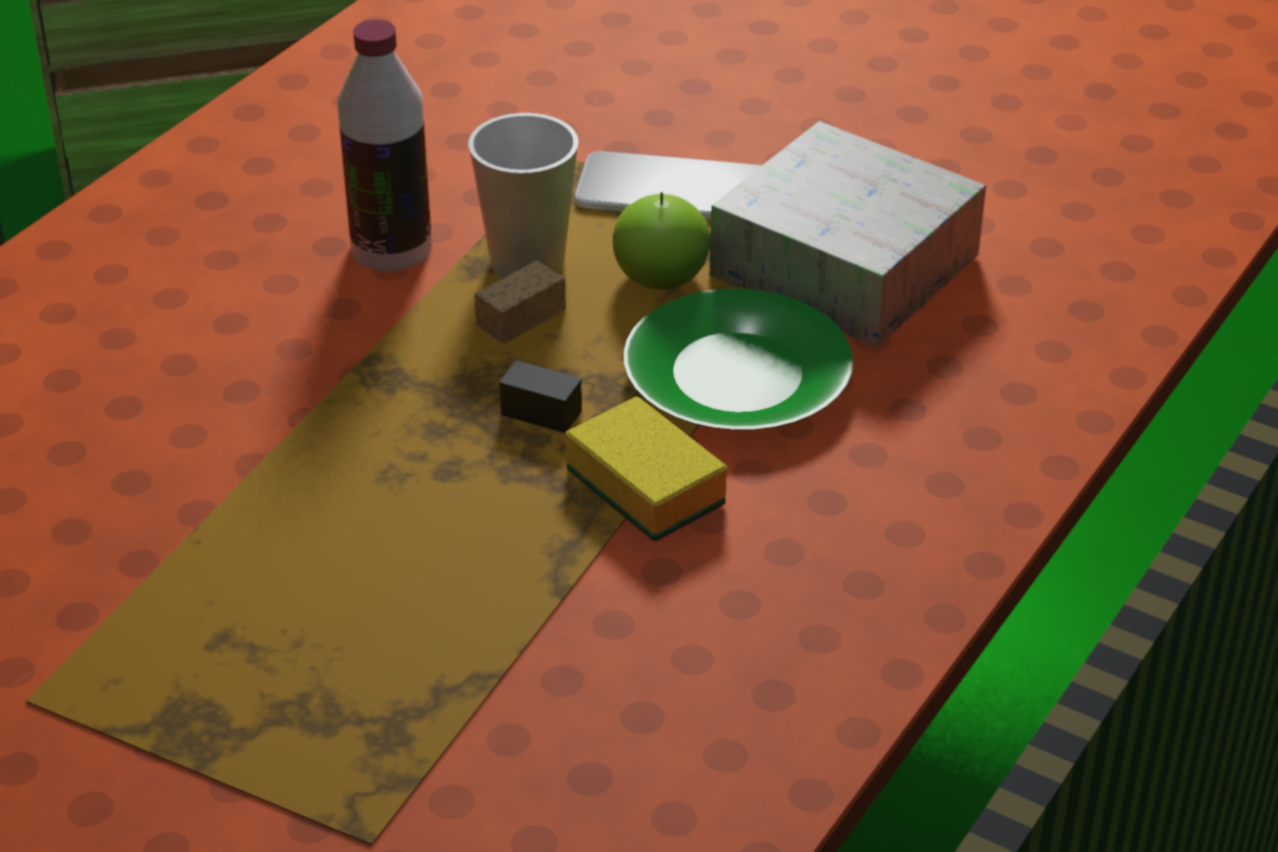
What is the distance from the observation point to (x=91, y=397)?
1652 mm

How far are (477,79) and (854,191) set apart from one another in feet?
1.31

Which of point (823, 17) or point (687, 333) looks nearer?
point (687, 333)

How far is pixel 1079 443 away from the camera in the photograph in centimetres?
161.5

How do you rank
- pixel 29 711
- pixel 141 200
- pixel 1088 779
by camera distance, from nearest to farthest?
pixel 1088 779, pixel 29 711, pixel 141 200

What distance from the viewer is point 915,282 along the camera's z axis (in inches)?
67.05

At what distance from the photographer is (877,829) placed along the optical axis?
2416mm

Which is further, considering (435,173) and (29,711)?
(435,173)

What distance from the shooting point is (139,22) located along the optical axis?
311.3 centimetres

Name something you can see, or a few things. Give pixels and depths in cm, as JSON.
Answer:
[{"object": "bottle", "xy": [383, 155], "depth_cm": 170.4}, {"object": "cup", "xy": [524, 189], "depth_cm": 168.9}]

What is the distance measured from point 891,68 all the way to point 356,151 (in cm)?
51.4

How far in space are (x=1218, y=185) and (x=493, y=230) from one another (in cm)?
57.6

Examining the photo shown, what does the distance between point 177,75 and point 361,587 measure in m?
1.96

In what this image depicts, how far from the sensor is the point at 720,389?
1650mm

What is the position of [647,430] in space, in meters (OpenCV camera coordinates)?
(0.006, 0.003, 1.570)

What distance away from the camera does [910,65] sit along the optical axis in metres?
2.00

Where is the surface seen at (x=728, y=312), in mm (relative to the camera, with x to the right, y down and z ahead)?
(64, -81, 1707)

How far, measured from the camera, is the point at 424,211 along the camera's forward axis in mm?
1757
